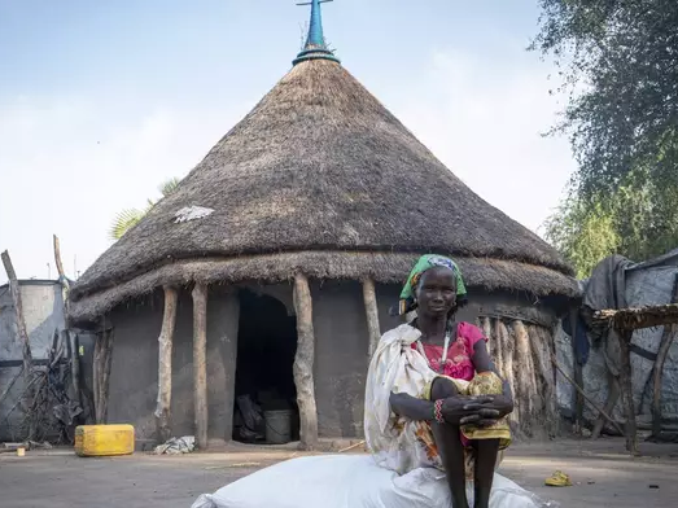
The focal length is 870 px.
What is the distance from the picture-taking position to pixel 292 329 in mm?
15161

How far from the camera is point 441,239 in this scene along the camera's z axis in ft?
36.9

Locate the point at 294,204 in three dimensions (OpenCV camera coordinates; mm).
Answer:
(-574, -650, 11360)

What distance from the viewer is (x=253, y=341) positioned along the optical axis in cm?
1523

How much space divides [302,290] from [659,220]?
13811mm

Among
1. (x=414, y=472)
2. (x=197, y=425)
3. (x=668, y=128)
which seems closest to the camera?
(x=414, y=472)

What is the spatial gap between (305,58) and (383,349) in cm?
1249

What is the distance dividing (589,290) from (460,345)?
36.1 feet

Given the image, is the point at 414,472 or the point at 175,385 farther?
the point at 175,385

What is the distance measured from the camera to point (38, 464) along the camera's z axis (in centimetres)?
900

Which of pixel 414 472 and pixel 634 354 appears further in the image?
pixel 634 354

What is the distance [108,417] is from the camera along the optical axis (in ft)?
40.8

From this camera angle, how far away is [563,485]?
19.1 feet

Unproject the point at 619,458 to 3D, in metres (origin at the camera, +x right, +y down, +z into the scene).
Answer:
(2.86, 2.09, 8.98)

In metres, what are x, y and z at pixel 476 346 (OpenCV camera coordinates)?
(0.56, 0.38, 3.56)

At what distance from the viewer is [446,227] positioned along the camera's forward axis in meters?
11.5

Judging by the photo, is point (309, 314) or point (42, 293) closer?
point (309, 314)

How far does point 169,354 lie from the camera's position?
35.4ft

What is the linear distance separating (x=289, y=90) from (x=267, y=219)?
13.1ft

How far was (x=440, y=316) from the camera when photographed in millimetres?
3648

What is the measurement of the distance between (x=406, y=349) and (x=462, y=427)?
1.81 feet

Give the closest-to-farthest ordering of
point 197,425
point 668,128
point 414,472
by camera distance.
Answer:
point 414,472, point 197,425, point 668,128

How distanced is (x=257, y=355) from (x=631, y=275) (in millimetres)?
6382
